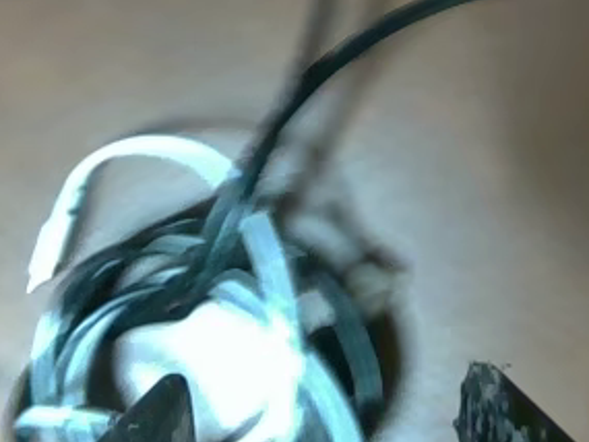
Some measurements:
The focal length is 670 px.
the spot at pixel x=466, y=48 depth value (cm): 16.8
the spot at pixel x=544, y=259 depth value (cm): 17.1
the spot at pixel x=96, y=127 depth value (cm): 20.2
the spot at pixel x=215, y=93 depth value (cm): 18.9
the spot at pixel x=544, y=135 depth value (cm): 16.6
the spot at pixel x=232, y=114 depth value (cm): 18.9
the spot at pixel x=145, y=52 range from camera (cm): 19.3
